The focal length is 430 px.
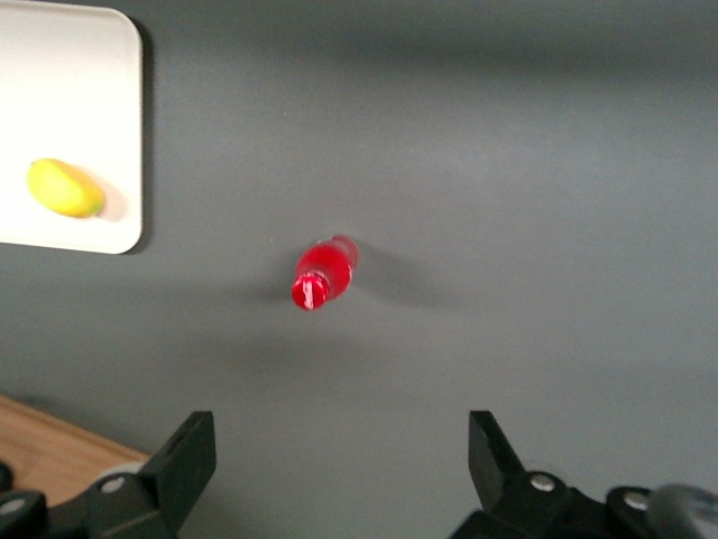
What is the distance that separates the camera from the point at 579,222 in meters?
0.482

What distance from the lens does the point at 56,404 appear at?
54.5cm

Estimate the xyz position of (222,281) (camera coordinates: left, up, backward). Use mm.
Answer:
(166, -13, -508)

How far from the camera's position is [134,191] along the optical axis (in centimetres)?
49.0

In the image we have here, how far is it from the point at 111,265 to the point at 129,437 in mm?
223

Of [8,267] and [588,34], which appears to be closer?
[588,34]

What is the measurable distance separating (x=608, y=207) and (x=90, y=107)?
1.927 feet

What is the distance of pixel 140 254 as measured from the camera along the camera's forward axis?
0.506 metres

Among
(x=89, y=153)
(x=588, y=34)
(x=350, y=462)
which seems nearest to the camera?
(x=588, y=34)

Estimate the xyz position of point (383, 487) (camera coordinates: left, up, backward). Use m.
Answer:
(-0.024, -0.278, -0.548)

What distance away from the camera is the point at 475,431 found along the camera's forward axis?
127mm

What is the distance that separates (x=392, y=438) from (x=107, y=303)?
1.261 feet

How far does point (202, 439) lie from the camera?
5.16 inches

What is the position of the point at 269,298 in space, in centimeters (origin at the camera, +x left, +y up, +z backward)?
(11.1, -3.3, -51.0)

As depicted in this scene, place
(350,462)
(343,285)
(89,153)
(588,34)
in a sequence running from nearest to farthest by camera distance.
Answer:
(343,285), (588,34), (89,153), (350,462)

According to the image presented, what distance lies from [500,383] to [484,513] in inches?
18.58

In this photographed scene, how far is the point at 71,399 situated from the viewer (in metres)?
0.543

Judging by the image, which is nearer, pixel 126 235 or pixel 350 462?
pixel 126 235

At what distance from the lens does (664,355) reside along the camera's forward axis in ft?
1.656

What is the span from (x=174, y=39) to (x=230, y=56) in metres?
0.063

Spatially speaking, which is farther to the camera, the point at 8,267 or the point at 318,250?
the point at 8,267

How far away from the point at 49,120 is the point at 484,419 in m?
0.567

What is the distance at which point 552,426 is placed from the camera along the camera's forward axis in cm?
52.6
